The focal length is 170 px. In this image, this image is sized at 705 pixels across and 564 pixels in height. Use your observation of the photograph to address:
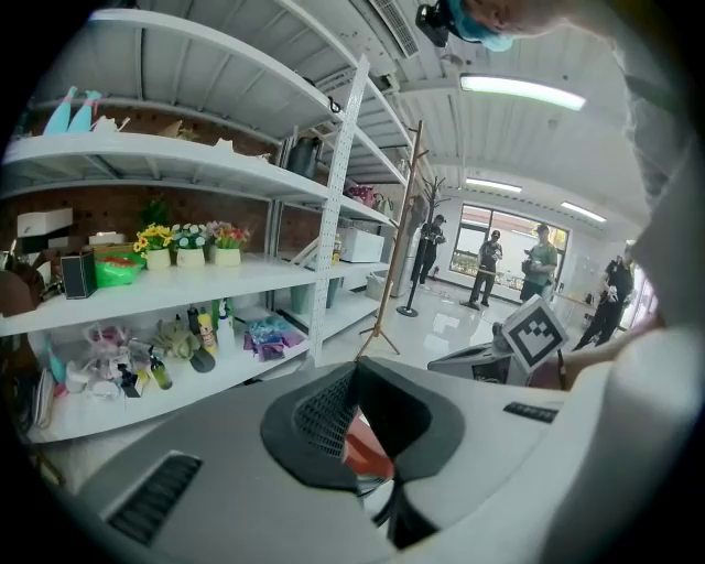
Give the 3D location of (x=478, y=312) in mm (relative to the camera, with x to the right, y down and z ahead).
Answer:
(2264, 542, 2646)

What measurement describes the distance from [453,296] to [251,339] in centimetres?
379.1

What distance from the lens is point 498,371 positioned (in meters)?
0.166

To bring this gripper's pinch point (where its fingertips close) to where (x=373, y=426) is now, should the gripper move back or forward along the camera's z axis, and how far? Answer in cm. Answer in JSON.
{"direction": "back", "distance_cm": 2.7}

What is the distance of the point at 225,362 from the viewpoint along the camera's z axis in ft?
2.049

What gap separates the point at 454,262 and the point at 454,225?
1.173 meters

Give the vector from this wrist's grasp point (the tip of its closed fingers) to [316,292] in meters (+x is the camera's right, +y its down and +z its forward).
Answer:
(-0.218, -0.001, 0.779)

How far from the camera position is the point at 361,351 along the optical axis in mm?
1137

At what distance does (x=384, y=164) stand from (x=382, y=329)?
4.741 feet

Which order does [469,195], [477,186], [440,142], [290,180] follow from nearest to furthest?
[290,180]
[440,142]
[477,186]
[469,195]

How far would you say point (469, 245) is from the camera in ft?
14.963

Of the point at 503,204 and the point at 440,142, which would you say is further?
the point at 503,204

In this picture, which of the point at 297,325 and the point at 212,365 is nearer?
the point at 212,365

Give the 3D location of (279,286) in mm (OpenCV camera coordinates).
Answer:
(-328, 17, 681)

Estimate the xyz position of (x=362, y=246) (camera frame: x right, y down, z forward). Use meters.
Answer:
(0.059, -0.291, 1.298)

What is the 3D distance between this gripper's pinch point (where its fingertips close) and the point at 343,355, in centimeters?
115.9

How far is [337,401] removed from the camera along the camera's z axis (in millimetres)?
81

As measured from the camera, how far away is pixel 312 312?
35.71 inches

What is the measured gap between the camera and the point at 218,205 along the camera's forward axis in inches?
32.72

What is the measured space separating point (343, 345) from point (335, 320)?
0.708 ft

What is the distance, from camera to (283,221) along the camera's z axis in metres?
1.274

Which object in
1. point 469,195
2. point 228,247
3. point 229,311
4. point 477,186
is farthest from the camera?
point 469,195

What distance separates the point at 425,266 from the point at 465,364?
350.4 cm

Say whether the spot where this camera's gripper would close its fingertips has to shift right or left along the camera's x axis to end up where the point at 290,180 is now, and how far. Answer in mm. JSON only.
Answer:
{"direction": "left", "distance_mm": 260}

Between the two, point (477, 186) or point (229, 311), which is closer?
point (229, 311)

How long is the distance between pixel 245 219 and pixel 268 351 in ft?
2.972

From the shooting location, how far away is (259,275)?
0.630m
